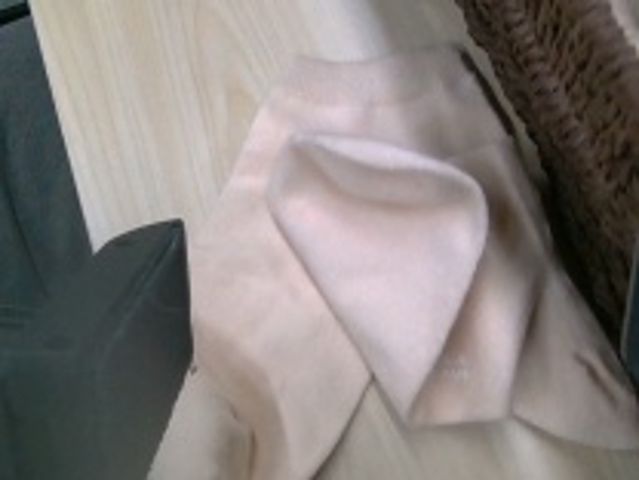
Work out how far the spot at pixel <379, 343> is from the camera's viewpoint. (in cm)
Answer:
I'd estimate 21 cm.
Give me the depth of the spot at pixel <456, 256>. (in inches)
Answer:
I'd say 8 in.
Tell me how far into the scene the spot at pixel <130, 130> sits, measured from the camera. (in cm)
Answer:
The camera is 26 cm from the spot at pixel <130, 130>.
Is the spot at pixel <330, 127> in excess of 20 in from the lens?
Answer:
No.
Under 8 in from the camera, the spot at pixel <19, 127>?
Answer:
No.
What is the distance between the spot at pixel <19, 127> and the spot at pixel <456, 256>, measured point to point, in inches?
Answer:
Just about 11 in.
